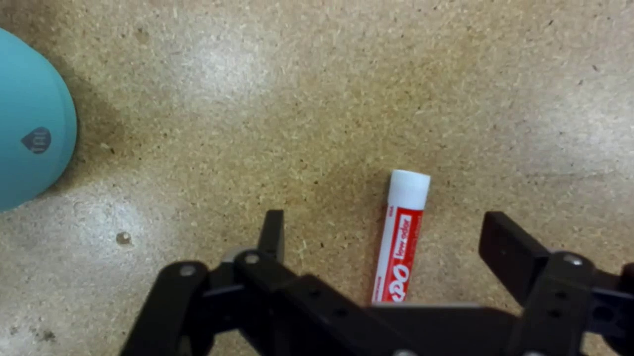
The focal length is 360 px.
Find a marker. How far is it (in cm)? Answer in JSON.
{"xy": [408, 182], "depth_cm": 16.6}
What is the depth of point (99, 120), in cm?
17.9
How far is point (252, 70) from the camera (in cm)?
17.5
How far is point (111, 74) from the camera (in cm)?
17.7
